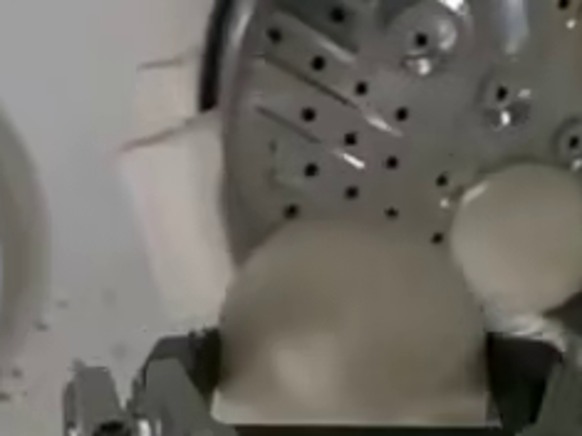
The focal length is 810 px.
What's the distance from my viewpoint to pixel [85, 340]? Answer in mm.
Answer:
It's 569 mm away.
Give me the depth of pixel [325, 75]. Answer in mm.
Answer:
I'd estimate 374 mm.
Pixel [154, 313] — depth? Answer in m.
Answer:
Approximately 0.572 m.
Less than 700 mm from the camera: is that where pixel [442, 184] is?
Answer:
Yes.
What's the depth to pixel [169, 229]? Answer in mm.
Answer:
Close to 337 mm.
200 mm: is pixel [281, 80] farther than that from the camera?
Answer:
Yes.
